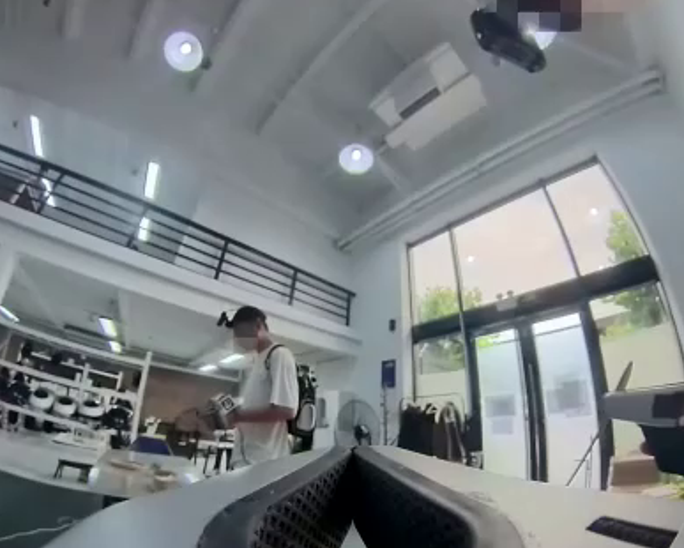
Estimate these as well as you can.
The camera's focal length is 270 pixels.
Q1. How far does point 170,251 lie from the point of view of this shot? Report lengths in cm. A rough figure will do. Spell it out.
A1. Three hundred twenty centimetres

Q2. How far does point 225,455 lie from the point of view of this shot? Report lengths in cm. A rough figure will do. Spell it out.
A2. Four hundred thirty centimetres

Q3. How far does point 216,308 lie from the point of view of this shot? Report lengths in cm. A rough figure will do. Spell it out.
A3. Three hundred twenty-four centimetres

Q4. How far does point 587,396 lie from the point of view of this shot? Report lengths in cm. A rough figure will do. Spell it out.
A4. Two hundred four centimetres

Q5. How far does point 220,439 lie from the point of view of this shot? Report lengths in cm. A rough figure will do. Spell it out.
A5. Four hundred nineteen centimetres

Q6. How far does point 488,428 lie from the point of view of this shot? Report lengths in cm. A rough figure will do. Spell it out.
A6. Two hundred sixty-nine centimetres

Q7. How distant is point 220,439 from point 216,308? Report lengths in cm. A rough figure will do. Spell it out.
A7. Two hundred ninety-one centimetres

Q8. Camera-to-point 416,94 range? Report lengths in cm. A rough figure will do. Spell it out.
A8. Three hundred centimetres

